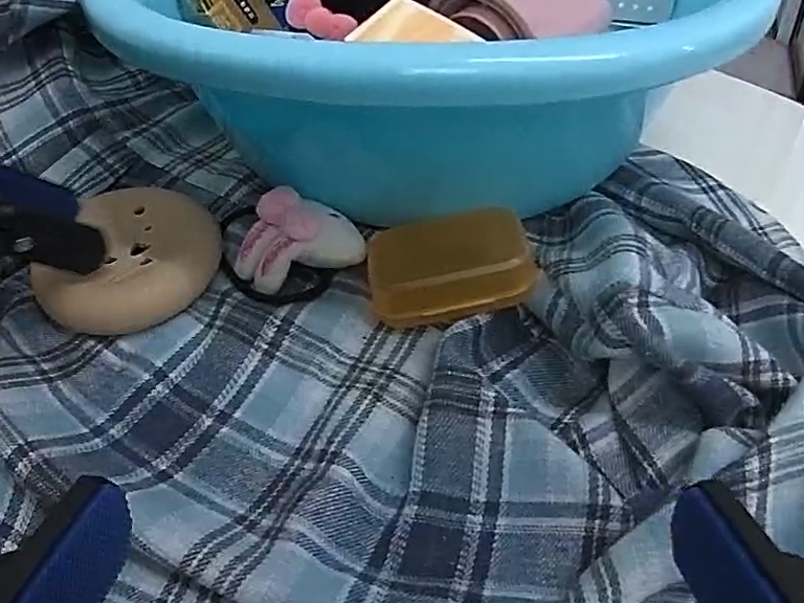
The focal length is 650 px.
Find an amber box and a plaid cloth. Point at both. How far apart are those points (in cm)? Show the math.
Amber box: at (452, 265), depth ≈ 22.6 cm
Plaid cloth: at (400, 391), depth ≈ 21.5 cm
Offset in the image plane ≈ 4.7 cm
Depth offset = 22.6 - 21.5 = 1.1 cm
Distance = √(offset in the image plane² + depth offset²) = √(4.7² + 1.1²) = 4.8 cm
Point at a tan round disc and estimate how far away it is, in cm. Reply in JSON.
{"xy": [149, 275], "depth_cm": 22.9}
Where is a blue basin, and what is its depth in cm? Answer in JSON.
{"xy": [431, 87], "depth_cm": 15.5}
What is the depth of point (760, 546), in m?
0.081
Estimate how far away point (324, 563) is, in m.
0.160
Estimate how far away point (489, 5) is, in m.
0.230
